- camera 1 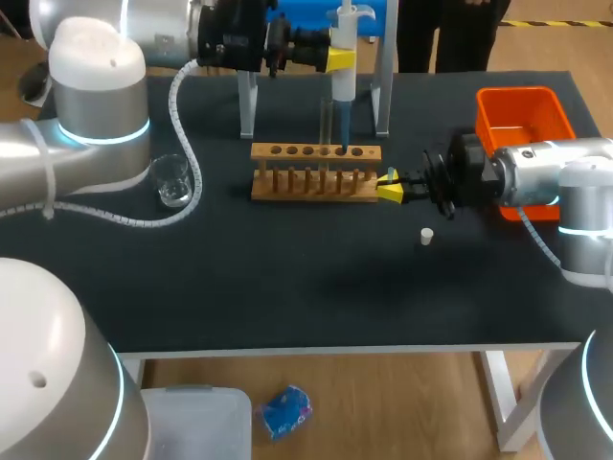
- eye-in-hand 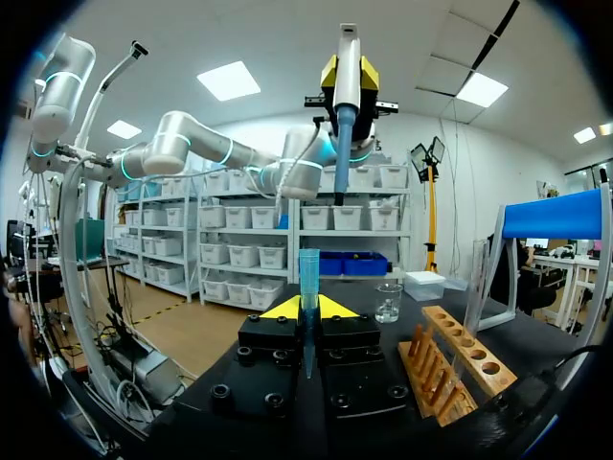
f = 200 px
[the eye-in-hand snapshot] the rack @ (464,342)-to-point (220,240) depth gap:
2.47m
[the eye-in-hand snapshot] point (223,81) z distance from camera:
1.72m
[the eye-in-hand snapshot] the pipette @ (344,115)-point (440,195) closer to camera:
the pipette @ (344,115)
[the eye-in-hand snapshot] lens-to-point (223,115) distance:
2.54m
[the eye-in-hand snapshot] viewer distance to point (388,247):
2.33m
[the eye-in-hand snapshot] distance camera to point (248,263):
2.07m
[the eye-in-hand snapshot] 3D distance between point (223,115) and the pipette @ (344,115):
3.15m
